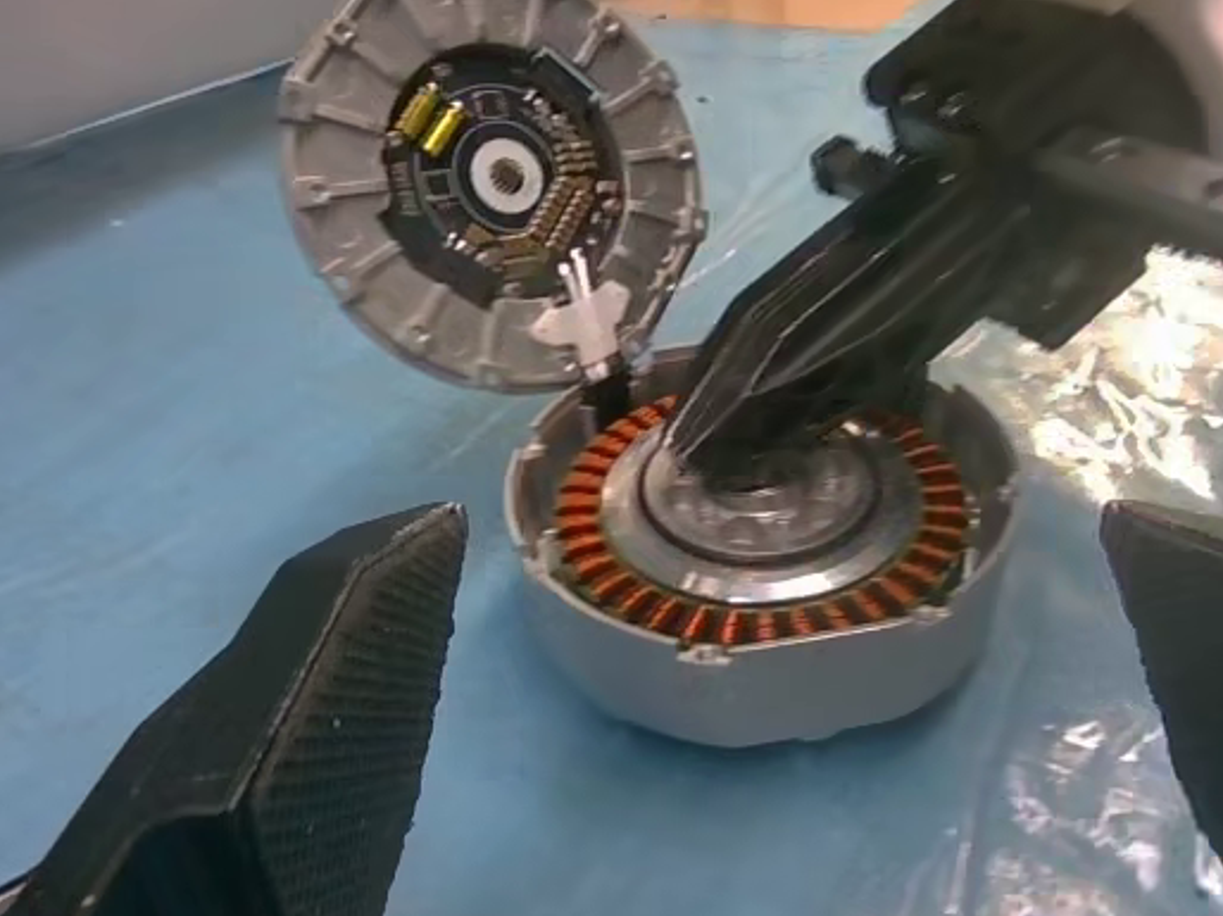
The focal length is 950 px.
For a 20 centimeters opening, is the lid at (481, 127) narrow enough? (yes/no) yes
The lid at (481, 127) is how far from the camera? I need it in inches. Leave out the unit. 6.8
